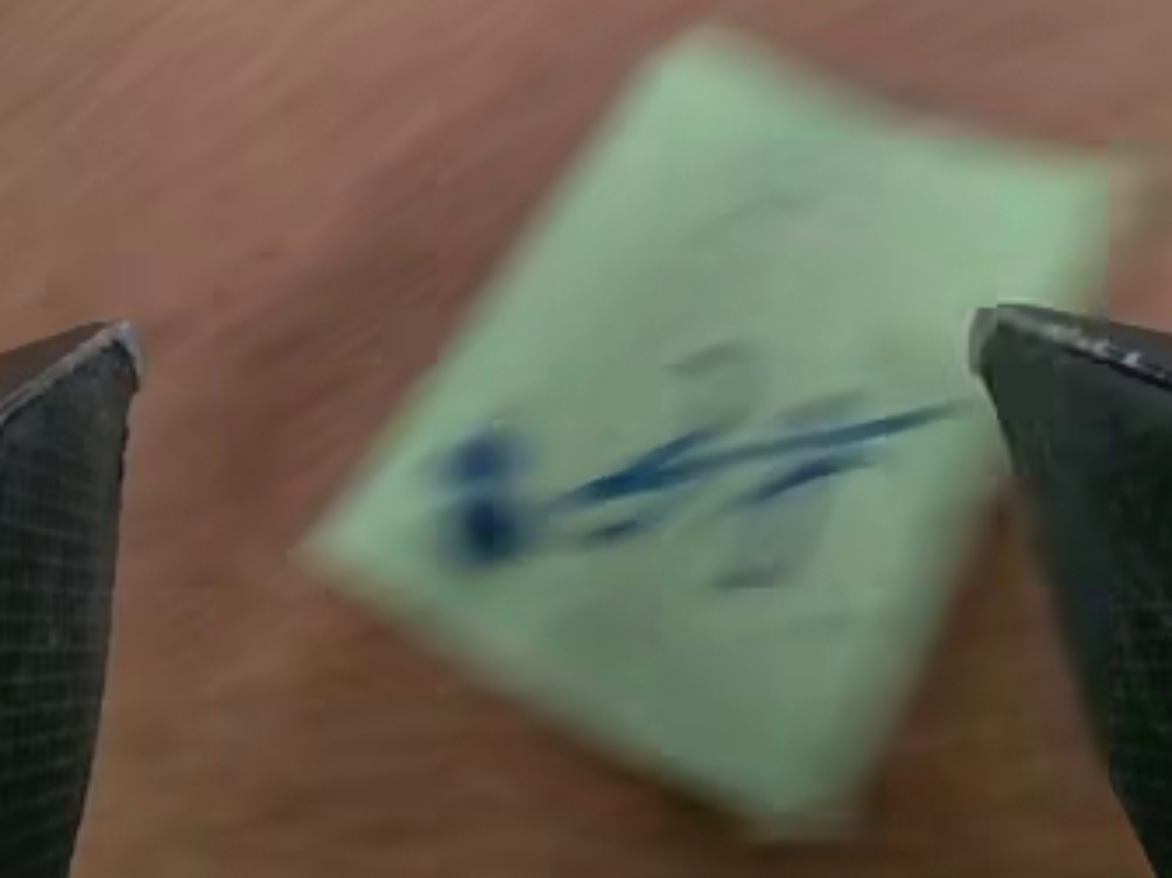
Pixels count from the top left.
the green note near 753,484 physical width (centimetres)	5
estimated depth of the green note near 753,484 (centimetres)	13
